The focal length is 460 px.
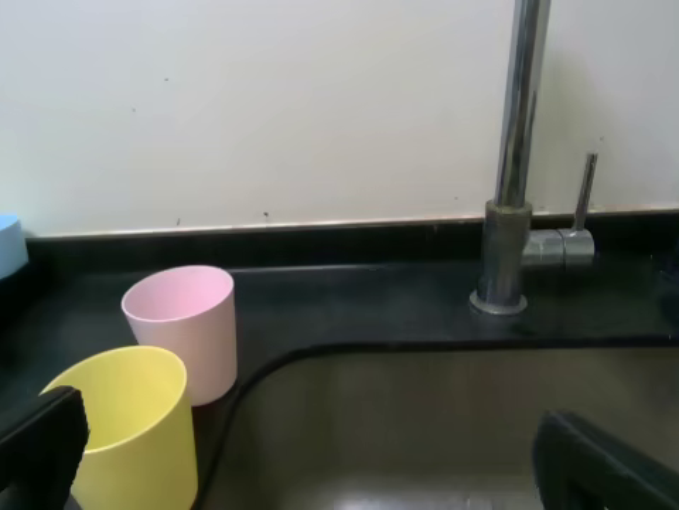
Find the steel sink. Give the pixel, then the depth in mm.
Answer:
(453,424), 322 mm

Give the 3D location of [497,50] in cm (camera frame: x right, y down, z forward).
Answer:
(14.5, -18.9, 44.0)

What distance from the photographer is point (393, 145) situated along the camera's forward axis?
47.6 centimetres

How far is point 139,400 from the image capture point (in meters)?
0.259

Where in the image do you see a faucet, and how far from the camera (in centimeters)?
(517, 156), 38.3 centimeters

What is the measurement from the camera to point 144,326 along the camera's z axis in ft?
0.942

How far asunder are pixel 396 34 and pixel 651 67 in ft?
0.802

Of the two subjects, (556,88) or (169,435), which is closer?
(169,435)

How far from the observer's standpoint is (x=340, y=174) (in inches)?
19.30

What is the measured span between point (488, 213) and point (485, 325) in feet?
0.315

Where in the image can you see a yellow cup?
(128, 424)

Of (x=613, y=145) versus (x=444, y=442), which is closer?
(x=444, y=442)

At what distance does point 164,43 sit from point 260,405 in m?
0.346

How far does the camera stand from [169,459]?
213mm

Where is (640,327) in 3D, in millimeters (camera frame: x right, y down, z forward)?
(248, 61, 398)

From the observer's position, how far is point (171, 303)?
0.339m

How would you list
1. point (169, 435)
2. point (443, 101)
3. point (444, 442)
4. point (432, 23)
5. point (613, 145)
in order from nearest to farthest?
point (169, 435)
point (444, 442)
point (432, 23)
point (443, 101)
point (613, 145)

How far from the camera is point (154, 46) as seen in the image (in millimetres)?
435

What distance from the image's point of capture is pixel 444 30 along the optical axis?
43.2 centimetres

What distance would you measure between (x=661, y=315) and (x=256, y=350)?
1.144 ft

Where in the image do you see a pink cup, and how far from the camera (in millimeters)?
(184, 333), 288 millimeters
